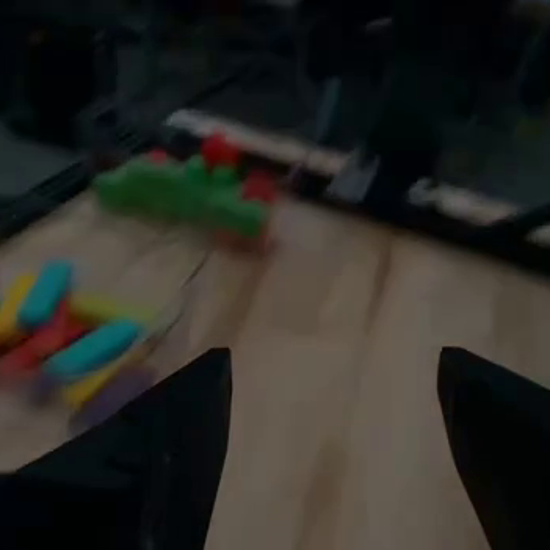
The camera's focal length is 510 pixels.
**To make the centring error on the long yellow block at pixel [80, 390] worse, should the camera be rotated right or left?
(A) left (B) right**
B

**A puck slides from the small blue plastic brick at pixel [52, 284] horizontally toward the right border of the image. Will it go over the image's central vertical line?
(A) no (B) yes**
B

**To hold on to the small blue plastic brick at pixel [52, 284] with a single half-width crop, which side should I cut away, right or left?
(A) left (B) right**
B

